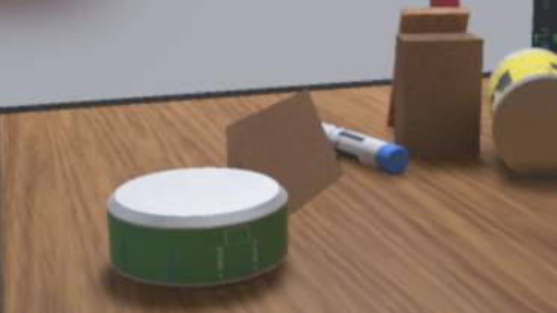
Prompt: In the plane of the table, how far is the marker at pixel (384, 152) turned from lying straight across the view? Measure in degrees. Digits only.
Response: 59

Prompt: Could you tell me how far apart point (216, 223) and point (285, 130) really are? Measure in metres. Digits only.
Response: 0.146

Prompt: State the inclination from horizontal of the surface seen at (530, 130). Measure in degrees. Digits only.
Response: 90

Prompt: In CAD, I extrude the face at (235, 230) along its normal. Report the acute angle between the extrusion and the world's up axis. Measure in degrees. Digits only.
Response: 88

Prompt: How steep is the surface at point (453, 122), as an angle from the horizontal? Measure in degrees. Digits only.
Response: 90

